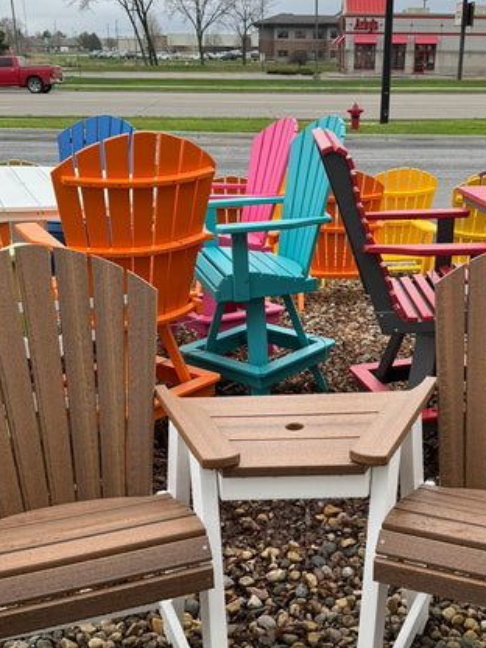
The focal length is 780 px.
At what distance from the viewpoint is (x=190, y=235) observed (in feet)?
11.8

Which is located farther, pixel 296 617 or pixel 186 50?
pixel 186 50

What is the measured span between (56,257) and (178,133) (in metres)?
12.0

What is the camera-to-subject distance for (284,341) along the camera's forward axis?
14.5 ft

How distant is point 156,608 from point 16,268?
1159mm

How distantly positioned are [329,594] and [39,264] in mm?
1433

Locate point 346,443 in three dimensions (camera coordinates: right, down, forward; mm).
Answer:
(267, 307, 1989)

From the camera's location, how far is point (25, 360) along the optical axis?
2273mm

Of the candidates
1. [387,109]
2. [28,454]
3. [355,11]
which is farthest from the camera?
[355,11]

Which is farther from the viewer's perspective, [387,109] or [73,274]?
[387,109]

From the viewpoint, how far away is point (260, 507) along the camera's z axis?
3.19 meters

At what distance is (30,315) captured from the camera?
2290 mm

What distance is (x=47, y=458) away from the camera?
231 centimetres

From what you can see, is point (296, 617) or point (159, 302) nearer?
point (296, 617)

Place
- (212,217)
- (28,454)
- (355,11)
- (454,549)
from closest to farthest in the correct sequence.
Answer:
(454,549)
(28,454)
(212,217)
(355,11)

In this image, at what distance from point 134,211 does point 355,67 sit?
4750 centimetres

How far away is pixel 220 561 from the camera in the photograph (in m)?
1.91

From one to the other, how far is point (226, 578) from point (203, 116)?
16.2 m

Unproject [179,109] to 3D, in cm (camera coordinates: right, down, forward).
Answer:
(-151, -521, 1972)

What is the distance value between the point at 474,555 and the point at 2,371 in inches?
53.5

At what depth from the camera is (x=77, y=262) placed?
2346 mm

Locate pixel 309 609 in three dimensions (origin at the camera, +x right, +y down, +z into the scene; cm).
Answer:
(22, 95, 255)

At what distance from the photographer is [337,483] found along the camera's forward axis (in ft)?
6.16
